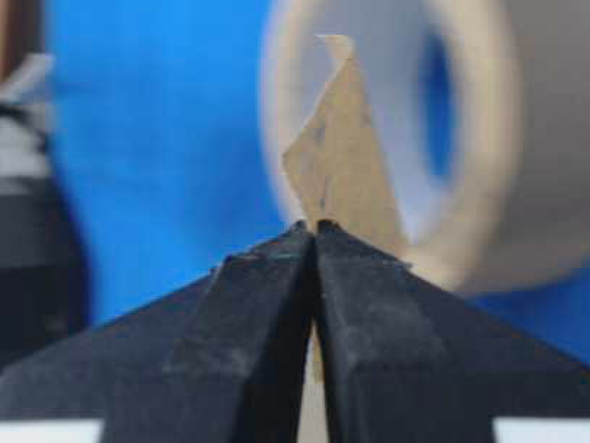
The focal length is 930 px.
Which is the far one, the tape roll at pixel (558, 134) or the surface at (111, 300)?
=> surface at (111, 300)
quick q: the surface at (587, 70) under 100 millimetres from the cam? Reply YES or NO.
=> NO
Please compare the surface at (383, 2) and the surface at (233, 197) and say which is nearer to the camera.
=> surface at (383, 2)
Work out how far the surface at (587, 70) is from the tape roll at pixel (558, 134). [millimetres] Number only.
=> 17
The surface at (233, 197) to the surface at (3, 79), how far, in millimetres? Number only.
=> 276
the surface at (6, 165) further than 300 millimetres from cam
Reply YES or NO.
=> YES
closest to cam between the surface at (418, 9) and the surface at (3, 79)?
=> surface at (418, 9)
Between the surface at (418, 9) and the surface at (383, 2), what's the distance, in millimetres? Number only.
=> 13
